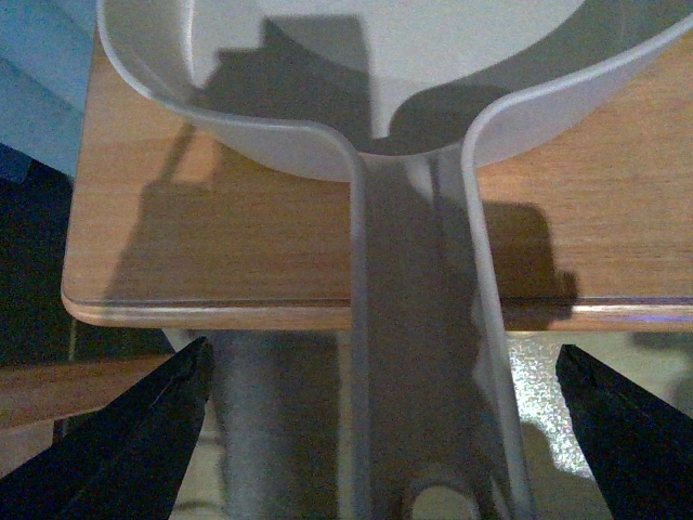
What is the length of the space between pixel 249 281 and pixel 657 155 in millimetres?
162

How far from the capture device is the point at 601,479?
0.09m

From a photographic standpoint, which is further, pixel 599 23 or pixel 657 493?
pixel 599 23

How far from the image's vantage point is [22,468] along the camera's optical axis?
6.2 centimetres

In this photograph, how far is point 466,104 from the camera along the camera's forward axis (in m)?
0.18

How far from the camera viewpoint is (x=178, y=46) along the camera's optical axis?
195 mm

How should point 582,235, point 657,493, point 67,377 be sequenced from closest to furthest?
point 657,493
point 582,235
point 67,377

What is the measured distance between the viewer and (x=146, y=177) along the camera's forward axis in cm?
19.3

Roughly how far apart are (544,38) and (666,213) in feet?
0.28

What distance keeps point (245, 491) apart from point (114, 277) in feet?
1.97

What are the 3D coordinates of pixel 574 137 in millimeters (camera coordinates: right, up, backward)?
(88, 50, -165)

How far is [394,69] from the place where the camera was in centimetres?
18.6

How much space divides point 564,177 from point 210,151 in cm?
14.6

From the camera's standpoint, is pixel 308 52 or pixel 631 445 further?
pixel 308 52

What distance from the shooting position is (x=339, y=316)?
0.553ft

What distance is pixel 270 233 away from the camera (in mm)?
178

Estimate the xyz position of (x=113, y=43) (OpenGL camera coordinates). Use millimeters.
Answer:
(-76, 73, -140)

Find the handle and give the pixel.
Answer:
[417,326]
